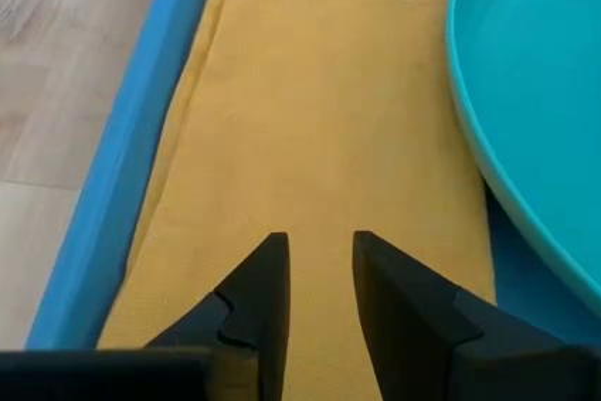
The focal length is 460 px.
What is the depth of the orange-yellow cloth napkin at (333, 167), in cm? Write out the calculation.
Real span ≈ 11.6 cm
Edges: (168, 117), (486, 214)
Span in pixels = √((486 − 168)² + (214 − 117)²) = 332 px
Depth = focal length × real span / span in pixels = 460 × 11.6 / 332 = 16.1 cm
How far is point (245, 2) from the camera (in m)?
0.196
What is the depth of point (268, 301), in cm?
7.1
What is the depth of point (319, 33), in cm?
19.2
